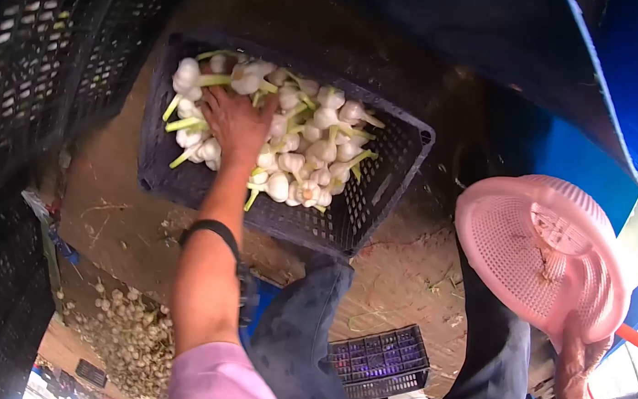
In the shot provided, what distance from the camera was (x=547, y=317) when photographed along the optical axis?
23.8 centimetres

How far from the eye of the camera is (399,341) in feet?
3.390

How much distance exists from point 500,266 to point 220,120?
458 mm

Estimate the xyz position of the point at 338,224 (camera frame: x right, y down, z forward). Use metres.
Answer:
(0.040, 0.051, 0.573)

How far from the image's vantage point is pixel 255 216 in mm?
502

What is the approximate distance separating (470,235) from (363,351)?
953mm

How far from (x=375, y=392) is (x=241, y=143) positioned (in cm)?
125.2

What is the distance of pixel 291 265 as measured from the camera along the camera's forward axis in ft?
2.786

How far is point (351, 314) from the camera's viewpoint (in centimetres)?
100.6

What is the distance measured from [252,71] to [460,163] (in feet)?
1.837

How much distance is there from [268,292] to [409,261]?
459 mm

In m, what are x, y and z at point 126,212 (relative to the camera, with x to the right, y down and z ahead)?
(-0.581, 0.031, 0.708)

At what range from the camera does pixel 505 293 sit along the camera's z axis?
0.972 ft

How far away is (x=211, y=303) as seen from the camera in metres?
0.247

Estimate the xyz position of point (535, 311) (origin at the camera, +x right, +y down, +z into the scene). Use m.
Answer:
(0.278, 0.136, 0.258)

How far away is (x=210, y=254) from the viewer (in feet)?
0.883

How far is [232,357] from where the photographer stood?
201mm
